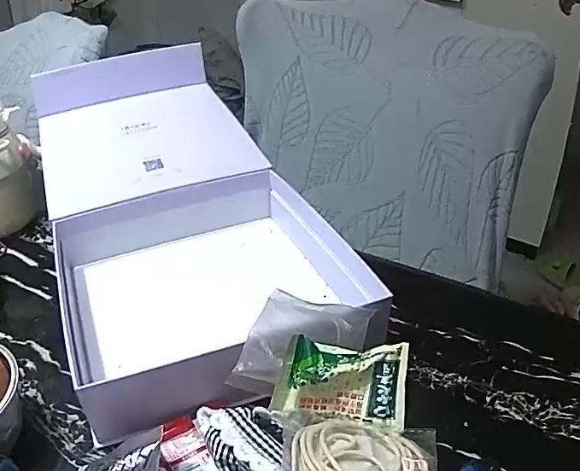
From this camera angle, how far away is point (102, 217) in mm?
470

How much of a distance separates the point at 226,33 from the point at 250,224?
1.918 meters

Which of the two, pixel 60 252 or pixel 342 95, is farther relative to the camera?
pixel 342 95

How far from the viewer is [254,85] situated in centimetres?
75.6

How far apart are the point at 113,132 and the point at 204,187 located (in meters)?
0.150

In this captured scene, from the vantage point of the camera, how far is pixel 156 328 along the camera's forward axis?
411mm

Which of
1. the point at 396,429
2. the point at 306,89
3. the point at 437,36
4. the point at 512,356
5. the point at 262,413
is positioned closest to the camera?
the point at 396,429

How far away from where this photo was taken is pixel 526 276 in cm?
166.5

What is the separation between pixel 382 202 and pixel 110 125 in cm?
36.9

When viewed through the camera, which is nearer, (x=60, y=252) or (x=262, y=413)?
(x=262, y=413)

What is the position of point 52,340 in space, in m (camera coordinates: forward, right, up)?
(0.402, -0.199, -0.085)

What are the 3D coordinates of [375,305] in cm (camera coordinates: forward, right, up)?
(35.6, 5.9, -4.8)

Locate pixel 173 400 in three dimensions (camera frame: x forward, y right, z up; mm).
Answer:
(320, -74, -106)

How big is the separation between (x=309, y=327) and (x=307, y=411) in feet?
0.167

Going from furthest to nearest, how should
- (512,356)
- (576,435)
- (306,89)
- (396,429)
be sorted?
1. (306,89)
2. (512,356)
3. (576,435)
4. (396,429)

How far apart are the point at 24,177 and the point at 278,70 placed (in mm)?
387

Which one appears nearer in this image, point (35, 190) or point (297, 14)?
point (35, 190)

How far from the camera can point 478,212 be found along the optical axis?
66.9 centimetres

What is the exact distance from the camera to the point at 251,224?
1.781ft

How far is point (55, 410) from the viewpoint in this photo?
0.339 meters

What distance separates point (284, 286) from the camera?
1.497 feet

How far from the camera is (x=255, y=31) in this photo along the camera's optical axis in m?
0.726

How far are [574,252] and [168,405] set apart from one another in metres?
1.897
